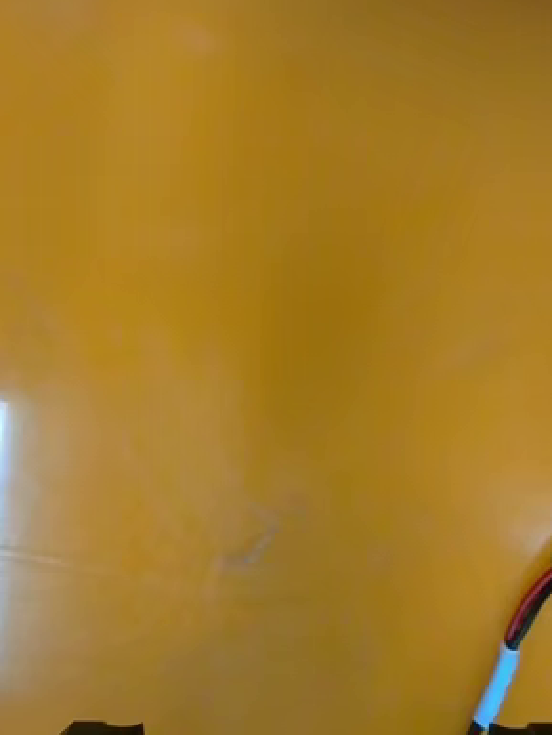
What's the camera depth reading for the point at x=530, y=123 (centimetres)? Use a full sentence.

The camera depth at the point at x=530, y=123 is 13.0 cm.

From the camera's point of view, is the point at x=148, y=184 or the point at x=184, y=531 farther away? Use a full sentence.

Of the point at x=184, y=531 and the point at x=148, y=184, the one with the larger depth is the point at x=184, y=531.

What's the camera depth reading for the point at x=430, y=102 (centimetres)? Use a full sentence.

The point at x=430, y=102 has a depth from the camera of 12.9 cm.

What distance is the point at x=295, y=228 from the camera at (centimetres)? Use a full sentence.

Relative to the camera, the point at x=295, y=228 sits at a depth of 13.5 cm.

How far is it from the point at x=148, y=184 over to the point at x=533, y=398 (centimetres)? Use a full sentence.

A straight line from the point at x=148, y=184 to the point at x=533, y=398 would be 8.5 cm long.

